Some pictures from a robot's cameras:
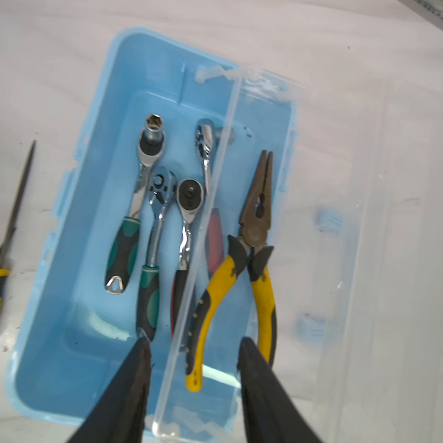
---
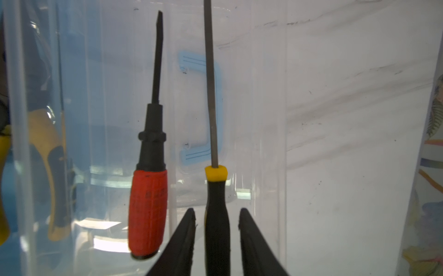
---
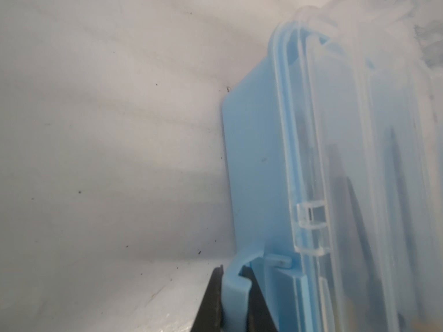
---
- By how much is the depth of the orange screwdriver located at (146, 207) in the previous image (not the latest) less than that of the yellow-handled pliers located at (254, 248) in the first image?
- 9.9 cm
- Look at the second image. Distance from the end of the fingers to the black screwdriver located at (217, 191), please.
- approximately 2.2 cm
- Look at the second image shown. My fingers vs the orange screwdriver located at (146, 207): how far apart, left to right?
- 3.3 cm left
